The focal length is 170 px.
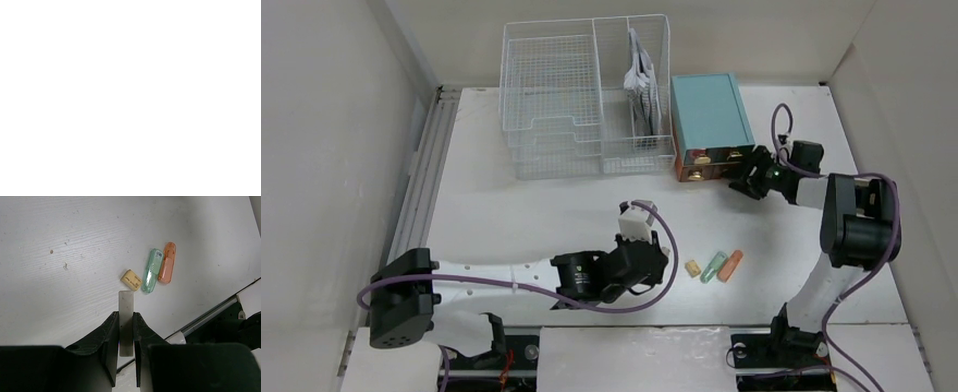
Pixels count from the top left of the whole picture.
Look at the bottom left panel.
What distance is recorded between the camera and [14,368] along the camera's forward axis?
31mm

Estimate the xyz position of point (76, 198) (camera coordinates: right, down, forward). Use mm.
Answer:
(-86, -151, 267)

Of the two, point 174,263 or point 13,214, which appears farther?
point 174,263

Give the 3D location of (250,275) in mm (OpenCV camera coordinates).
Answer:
(332, -50, 458)

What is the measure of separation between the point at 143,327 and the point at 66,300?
7.03 inches

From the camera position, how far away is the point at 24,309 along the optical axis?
0.23 meters

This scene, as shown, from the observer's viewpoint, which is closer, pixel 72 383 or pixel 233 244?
pixel 72 383

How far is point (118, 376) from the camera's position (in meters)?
0.27

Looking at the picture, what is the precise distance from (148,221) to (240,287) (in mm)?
305

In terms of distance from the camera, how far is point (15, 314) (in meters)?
0.22

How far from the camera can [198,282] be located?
369mm

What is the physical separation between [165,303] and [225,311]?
17.4cm

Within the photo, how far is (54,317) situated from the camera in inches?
9.42

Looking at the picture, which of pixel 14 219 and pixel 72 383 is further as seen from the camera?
pixel 14 219

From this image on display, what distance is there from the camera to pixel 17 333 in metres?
0.22

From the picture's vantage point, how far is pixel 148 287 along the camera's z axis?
302mm

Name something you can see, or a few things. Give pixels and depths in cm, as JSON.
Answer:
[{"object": "thin pale strip", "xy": [126, 304], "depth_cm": 13.8}, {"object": "orange capsule", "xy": [167, 268], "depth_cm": 31.9}, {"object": "green capsule", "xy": [151, 270], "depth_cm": 30.5}]

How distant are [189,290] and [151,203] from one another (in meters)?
0.19
